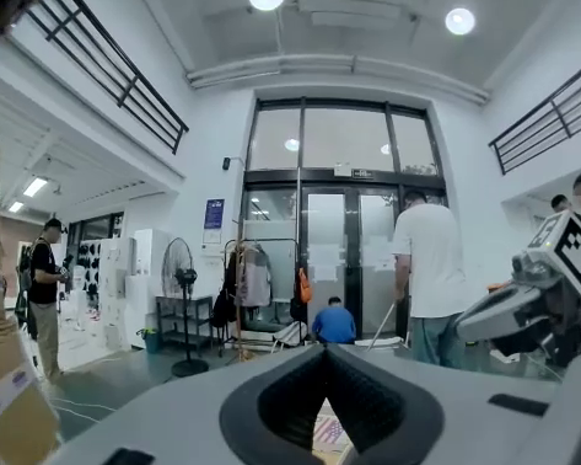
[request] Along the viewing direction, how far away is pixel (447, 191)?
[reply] 2.645 m
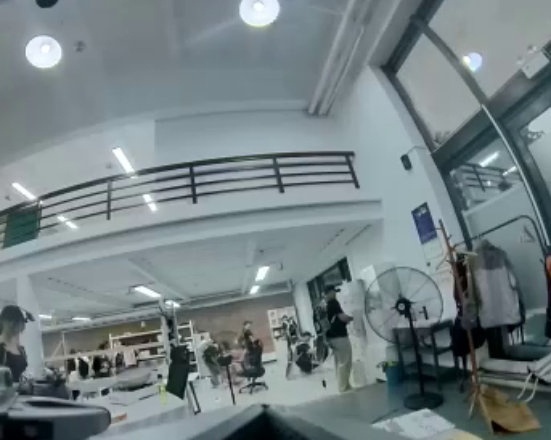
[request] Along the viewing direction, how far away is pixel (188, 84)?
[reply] 3.874 m
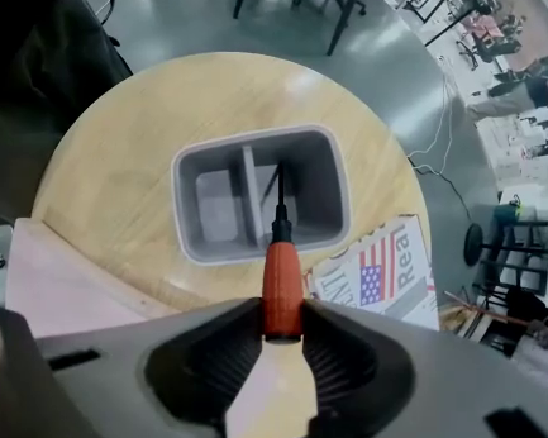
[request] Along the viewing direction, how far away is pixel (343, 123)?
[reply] 0.233 m
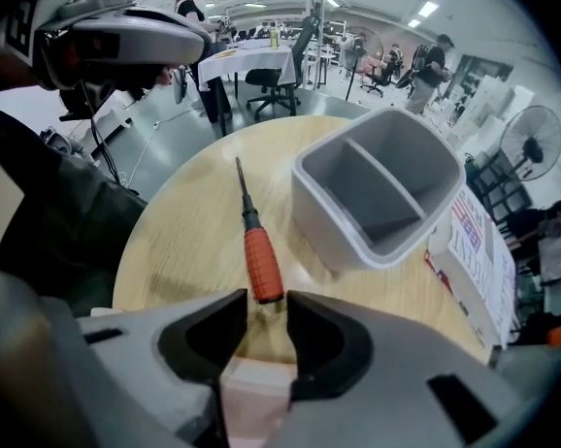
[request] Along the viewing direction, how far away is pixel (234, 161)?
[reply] 0.178 m
